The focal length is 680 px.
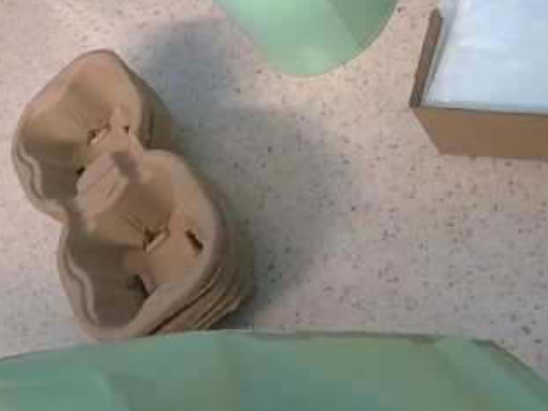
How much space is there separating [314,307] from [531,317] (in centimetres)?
11.9

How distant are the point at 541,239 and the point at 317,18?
0.183 metres

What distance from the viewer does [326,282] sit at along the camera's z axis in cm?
41.4

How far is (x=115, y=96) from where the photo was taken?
44.7 centimetres

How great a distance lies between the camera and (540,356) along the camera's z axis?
1.129 ft

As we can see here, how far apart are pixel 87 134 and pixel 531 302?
1.034ft

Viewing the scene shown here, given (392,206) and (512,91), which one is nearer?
(512,91)

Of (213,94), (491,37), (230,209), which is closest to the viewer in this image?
(491,37)

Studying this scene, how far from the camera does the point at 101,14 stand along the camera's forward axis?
2.046ft

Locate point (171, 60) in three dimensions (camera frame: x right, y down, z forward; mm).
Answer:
(-83, -116, 554)

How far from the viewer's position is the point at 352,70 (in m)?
0.464

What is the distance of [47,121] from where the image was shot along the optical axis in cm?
48.0

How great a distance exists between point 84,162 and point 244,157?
116mm

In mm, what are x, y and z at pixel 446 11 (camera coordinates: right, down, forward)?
(90, -103, 390)

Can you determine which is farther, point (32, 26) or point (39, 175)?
point (32, 26)

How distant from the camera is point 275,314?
0.422 m

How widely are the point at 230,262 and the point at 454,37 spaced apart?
0.542 feet

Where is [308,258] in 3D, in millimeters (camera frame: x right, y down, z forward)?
(21, 33, 426)

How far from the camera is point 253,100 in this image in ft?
1.628

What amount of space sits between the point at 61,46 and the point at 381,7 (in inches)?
12.70

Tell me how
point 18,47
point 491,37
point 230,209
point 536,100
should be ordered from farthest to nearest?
point 18,47 > point 230,209 > point 491,37 > point 536,100

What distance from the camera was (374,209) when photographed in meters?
0.417

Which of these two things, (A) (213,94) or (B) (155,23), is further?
(B) (155,23)
